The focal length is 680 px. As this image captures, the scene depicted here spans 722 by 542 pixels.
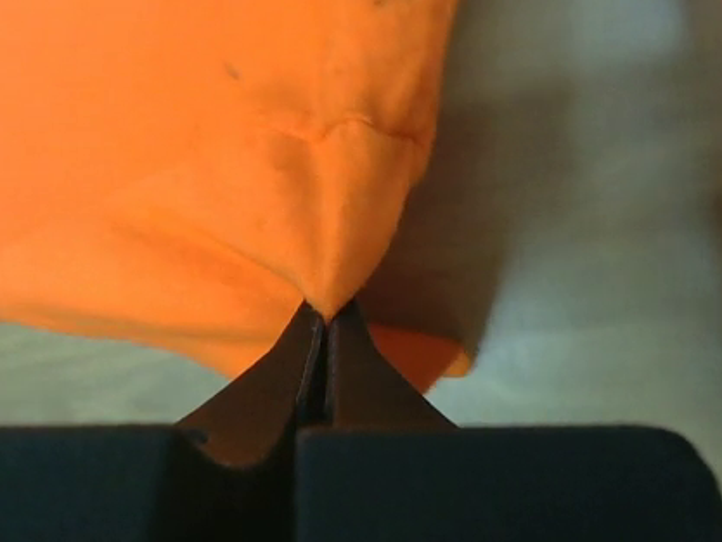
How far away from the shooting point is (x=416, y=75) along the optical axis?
0.624ft

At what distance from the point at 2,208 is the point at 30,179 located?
2.0 centimetres

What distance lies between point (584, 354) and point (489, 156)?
7.0cm

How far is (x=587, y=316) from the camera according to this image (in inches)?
8.51

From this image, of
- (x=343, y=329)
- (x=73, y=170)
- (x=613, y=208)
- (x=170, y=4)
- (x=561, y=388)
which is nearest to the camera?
(x=343, y=329)

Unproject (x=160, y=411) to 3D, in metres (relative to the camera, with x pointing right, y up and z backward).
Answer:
(-0.087, -0.060, -0.299)

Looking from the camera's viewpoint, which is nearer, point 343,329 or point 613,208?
point 343,329

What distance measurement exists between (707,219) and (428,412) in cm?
14.6

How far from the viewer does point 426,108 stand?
194 millimetres

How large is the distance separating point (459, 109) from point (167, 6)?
121 mm

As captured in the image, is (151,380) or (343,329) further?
(151,380)

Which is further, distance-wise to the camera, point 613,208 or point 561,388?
point 561,388

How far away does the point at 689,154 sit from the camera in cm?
19.2

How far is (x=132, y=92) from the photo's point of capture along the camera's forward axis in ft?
0.866

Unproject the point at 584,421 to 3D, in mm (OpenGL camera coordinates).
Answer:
(73, -49, -226)

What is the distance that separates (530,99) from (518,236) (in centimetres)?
4.3

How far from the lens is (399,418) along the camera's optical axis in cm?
8.4

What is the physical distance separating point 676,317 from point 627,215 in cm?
3.4

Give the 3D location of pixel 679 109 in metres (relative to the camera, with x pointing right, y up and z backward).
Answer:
(0.091, 0.046, -0.190)

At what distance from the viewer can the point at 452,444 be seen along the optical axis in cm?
3.4

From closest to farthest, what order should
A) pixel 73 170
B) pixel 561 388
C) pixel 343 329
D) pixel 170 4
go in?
pixel 343 329, pixel 561 388, pixel 170 4, pixel 73 170

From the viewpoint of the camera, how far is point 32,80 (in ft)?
0.915

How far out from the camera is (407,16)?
19.1 cm
